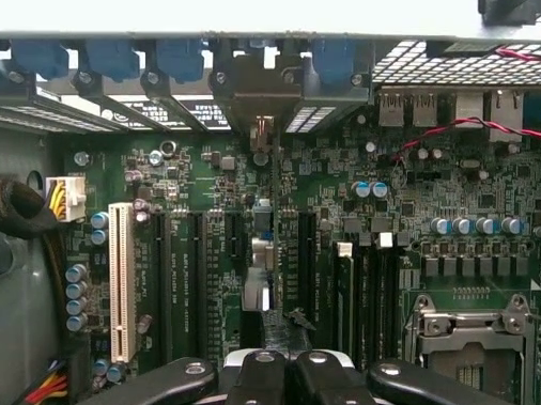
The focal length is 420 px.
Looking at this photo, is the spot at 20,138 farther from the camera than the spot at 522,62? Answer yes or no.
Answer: yes
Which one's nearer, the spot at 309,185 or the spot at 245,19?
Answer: spot at 245,19
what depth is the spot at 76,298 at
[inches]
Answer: 9.1
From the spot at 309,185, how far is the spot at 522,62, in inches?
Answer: 4.6
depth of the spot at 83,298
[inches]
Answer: 9.2
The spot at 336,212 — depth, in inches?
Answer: 9.4
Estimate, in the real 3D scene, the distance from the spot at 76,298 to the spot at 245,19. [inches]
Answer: 7.9
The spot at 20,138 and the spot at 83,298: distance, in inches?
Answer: 3.7
